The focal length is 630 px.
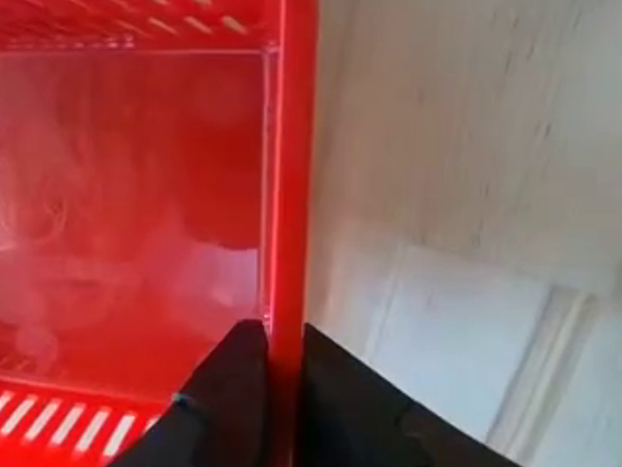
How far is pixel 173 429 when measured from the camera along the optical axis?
0.216 ft

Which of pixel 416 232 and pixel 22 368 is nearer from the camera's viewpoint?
pixel 416 232

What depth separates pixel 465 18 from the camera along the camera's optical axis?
0.127 m

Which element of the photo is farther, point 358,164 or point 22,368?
point 22,368

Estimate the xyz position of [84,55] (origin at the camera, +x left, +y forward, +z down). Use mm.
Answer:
(51, 137, -40)

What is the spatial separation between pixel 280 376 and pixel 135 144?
0.077m

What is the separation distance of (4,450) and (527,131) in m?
0.137

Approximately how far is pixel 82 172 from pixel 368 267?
0.071 metres

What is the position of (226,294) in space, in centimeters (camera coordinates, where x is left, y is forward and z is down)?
(2.0, 14.9, 1.5)

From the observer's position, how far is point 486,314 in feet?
0.467

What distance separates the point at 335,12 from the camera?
0.423 feet

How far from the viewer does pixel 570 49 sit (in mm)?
127

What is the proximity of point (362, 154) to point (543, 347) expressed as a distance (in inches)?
2.25

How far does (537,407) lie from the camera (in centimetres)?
14.7

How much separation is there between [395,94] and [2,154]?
9.4 centimetres

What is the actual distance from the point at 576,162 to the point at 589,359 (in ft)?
0.140

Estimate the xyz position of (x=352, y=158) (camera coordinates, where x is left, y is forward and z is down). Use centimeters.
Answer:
(-0.8, 13.6, -1.6)

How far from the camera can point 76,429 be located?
0.150 metres

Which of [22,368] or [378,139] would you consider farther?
[22,368]

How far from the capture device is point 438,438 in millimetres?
68

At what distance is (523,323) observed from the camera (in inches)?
5.59
